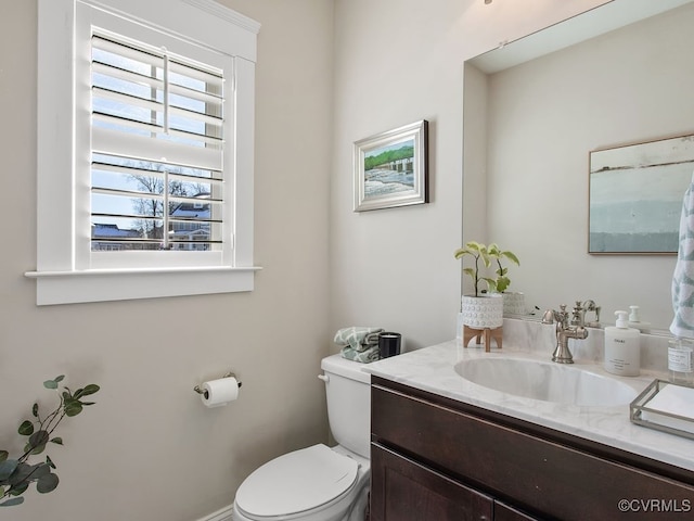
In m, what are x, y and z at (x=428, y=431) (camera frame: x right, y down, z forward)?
(0.20, 0.41, 0.94)

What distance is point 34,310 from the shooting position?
3.95 feet

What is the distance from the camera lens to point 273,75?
174 centimetres

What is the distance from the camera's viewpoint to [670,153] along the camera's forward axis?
1.04 m

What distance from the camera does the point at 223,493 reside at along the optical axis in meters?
1.61

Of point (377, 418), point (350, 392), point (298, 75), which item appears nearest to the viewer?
point (377, 418)

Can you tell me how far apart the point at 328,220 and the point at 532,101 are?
1.04 m

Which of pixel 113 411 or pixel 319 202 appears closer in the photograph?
pixel 113 411

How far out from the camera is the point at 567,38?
1.21 m

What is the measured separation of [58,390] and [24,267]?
0.40 m

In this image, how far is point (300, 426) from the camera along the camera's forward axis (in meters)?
1.86

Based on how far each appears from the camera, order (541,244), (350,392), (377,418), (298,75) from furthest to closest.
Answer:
(298,75) → (350,392) → (541,244) → (377,418)

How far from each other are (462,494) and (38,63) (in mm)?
1690

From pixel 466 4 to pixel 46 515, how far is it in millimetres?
2228

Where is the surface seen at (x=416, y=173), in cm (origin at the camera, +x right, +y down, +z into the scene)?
(28, -35, 155)

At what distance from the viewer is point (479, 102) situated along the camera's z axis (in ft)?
4.66

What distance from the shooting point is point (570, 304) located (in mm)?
1229

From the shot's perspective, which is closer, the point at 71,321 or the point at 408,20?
the point at 71,321

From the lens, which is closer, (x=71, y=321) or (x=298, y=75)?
(x=71, y=321)

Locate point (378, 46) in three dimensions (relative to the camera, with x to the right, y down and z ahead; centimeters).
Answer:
(14, -96, 174)

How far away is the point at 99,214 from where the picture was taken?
1330 millimetres

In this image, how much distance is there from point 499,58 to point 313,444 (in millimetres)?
1856

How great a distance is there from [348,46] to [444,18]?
569 mm
